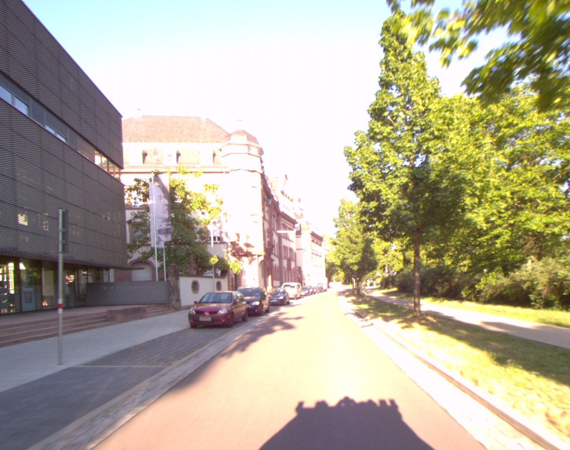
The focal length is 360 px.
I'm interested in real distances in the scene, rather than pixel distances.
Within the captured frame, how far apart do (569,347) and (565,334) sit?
1849mm

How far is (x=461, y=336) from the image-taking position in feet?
29.7

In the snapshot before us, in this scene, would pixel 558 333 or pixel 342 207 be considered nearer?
pixel 558 333

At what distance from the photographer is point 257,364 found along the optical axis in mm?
7275

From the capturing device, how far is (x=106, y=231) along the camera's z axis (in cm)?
2611

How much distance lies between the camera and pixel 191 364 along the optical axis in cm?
789

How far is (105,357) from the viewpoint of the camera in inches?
345

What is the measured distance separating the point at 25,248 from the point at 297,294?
27.8 metres

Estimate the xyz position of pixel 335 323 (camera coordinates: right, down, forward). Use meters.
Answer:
(2.08, 3.97, 13.93)

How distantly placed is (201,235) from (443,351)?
1148 inches

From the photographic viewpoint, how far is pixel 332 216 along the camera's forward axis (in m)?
37.1

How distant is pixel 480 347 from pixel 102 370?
8.22 meters

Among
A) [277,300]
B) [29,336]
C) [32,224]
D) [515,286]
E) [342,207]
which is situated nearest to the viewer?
[29,336]

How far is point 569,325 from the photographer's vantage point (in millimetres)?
9478

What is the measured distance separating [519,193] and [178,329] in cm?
1380

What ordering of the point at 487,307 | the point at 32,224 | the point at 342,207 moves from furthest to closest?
the point at 342,207
the point at 32,224
the point at 487,307

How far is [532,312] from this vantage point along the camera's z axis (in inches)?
498

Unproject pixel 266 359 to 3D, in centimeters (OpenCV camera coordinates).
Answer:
(-39, 298, 766)

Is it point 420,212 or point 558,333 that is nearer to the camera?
point 558,333

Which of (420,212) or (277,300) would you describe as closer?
(420,212)

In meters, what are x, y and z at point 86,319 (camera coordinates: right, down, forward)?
(-8.50, 4.13, 15.90)

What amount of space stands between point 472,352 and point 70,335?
13075mm

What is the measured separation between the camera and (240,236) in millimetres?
42078
